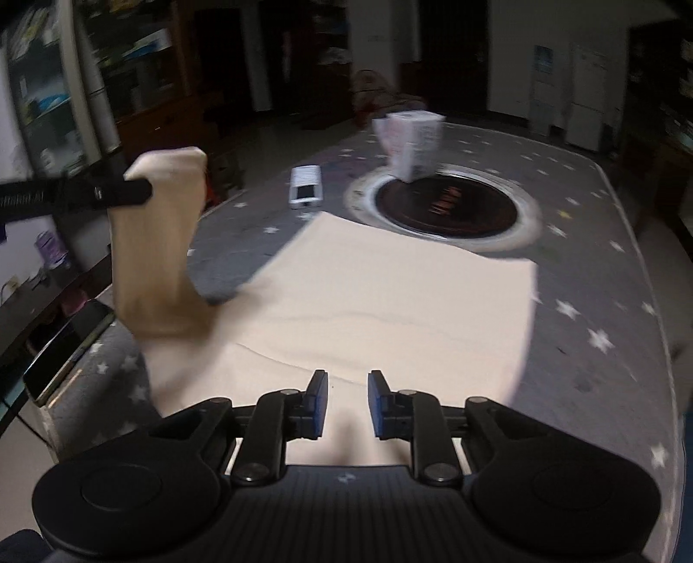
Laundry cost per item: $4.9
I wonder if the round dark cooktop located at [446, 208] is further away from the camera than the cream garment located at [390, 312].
yes
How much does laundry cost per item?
$4.9 per item
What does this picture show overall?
A black gripper faces a cream cloth, partly lifted at the left, on a grey star-patterned table with a round dark plate, a white package and a small white device in a dim room.
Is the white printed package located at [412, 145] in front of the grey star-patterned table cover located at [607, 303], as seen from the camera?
no
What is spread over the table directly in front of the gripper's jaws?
A cream-coloured piece of fabric
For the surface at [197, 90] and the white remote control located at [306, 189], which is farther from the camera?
the surface at [197, 90]
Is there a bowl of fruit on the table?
No, there is no bowl of fruit on the table.
